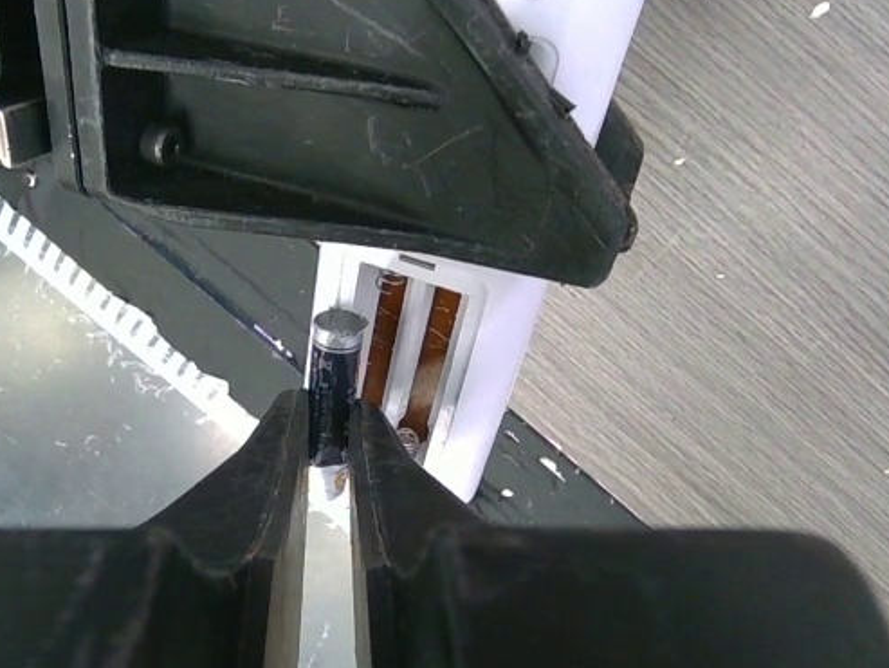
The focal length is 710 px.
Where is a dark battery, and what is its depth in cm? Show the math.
Location: (339, 363)
Edge pixels: (306, 383), (356, 391)
Apparent size = √((356 − 306)² + (391 − 383)²) = 51 px
Physical size ≈ 1.0 cm
Depth = focal length × physical size ÷ apparent size = 710 × 1.0 ÷ 51 = 13.9 cm
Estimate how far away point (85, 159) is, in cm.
10.7
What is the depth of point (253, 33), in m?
0.10
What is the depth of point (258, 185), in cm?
11.6
